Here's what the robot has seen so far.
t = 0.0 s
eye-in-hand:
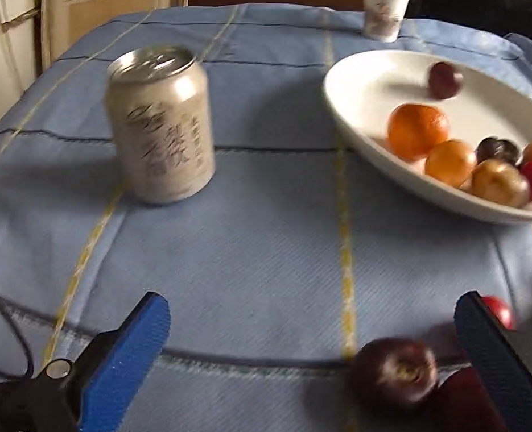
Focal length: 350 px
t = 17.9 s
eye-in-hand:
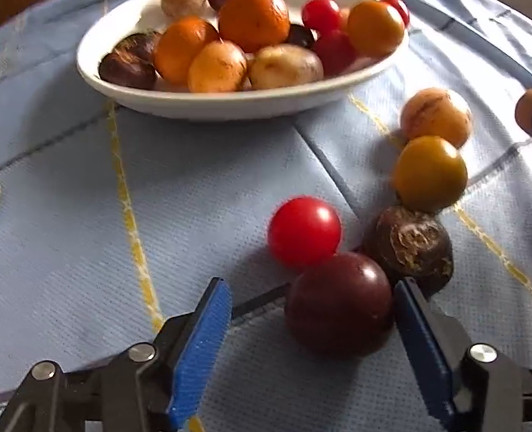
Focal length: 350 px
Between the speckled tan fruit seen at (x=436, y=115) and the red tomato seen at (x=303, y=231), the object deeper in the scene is the speckled tan fruit.
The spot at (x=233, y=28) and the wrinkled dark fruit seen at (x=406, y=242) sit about 0.156 m from each other.
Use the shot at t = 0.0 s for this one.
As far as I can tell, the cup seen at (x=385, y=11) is 0.421 m from the camera.
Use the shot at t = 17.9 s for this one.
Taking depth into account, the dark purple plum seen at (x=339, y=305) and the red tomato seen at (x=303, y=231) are 0.037 m apart.
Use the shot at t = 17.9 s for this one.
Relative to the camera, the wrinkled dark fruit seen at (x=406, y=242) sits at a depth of 0.131 m.
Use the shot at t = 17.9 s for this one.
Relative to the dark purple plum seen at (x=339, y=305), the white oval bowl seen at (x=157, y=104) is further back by 0.062 m.
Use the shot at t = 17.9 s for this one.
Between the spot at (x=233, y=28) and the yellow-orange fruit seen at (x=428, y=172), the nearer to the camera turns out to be the yellow-orange fruit seen at (x=428, y=172).
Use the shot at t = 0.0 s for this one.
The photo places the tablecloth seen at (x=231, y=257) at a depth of 0.202 m.
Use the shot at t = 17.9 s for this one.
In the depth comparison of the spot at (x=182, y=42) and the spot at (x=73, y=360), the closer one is the spot at (x=73, y=360).
